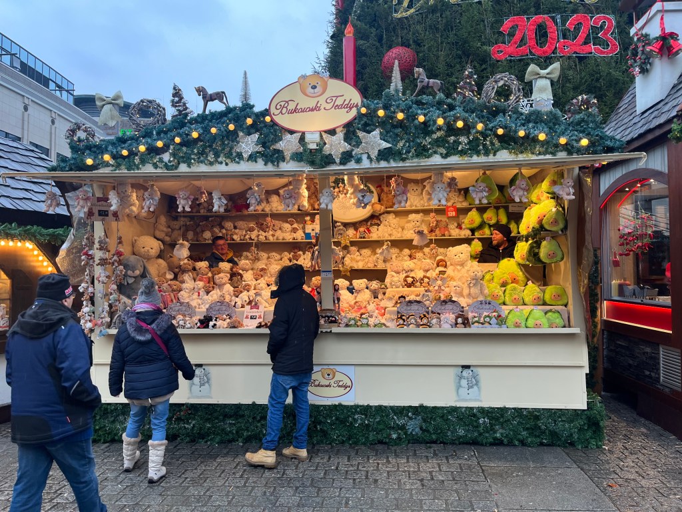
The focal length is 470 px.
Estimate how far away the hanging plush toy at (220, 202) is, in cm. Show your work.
Edges: (218, 189), (219, 213)
Actual span ≈ 25.4 cm
Span in pixels = sqrt((219 - 218)^2 + (213 - 189)^2) = 24 px
Depth = focal length * actual span / span in pixels = 470 * 25.4 / 24 = 497.4 cm
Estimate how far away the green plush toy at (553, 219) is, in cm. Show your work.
Edges: (555, 207), (555, 232)
Actual span ≈ 27.1 cm
Span in pixels = 232 - 207 = 25 px
Depth = focal length * actual span / span in pixels = 470 * 27.1 / 25 = 509.5 cm
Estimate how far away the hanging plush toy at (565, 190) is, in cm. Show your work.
Edges: (565, 177), (565, 200)
Actual span ≈ 23.2 cm
Span in pixels = 200 - 177 = 23 px
Depth = focal length * actual span / span in pixels = 470 * 23.2 / 23 = 474.1 cm
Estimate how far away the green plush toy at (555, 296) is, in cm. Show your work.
Edges: (543, 296), (568, 296)
Actual span ≈ 27.6 cm
Span in pixels = 568 - 543 = 25 px
Depth = focal length * actual span / span in pixels = 470 * 27.6 / 25 = 518.9 cm
